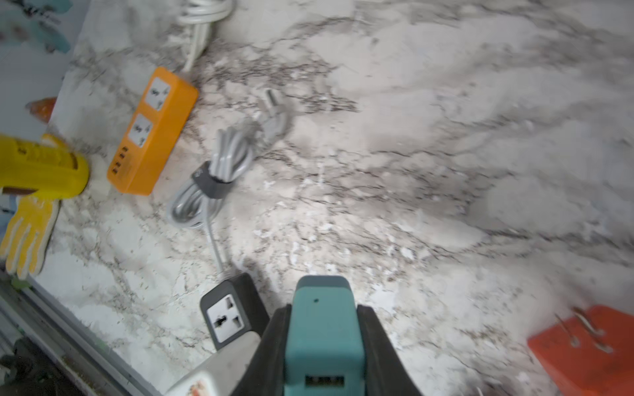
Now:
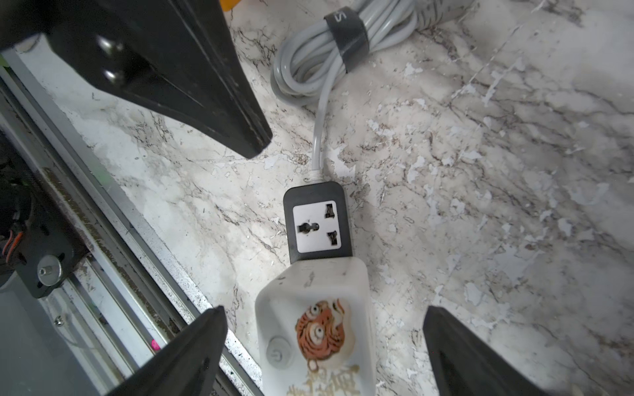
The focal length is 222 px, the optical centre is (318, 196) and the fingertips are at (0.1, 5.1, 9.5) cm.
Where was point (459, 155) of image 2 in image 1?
[318, 230]
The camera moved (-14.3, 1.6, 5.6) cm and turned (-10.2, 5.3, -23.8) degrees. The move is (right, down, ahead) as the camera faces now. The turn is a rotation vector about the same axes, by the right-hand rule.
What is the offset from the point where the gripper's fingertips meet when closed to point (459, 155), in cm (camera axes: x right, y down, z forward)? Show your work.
Match in image 1: (318, 230)
Lens distortion: small
Without the rotation = (318, 230) rotated by (10.2, -5.3, 23.8) degrees = (292, 184)
Disparity in x = 292 − 459 = -167 px
Pixels from centre = 292 − 318 = -26 px
Depth = (focal length × move right − pixels from centre × move ahead) ÷ disparity = (222 × (-14.3) − (-26) × 5.6) ÷ (-167) = (-3174.6 − (-145.6)) ÷ (-167) = -3029 ÷ (-167) = 18.1 cm
Right of the camera ≈ 11.5 cm
Down from the camera ≈ -3.1 cm
From the fingertips = (right, down, depth) − fingertips = (11.5, -3.1, 18.1) − (0.1, 5.1, 9.5) = (11.4, -8.2, 8.6) cm
Between the fingers? no
